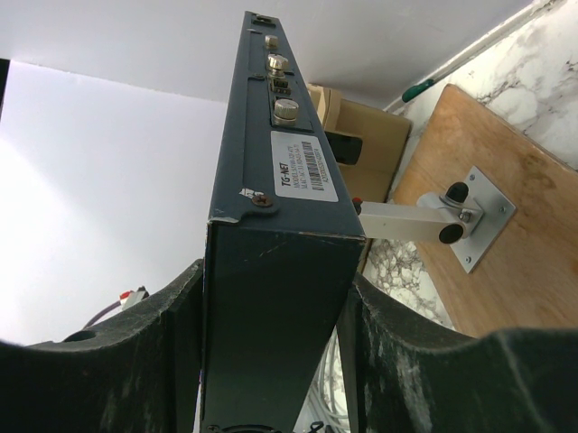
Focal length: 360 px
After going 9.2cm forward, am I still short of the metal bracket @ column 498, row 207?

Yep

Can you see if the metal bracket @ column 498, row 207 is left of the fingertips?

Nope

